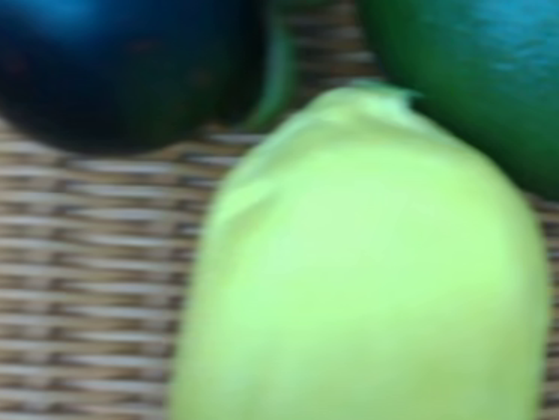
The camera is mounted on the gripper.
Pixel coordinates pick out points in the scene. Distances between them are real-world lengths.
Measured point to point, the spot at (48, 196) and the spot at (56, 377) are 4.2 cm apart.
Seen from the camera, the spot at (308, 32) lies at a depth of 21.7 cm.
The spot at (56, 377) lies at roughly 20.6 cm from the camera.
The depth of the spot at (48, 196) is 20.9 cm.
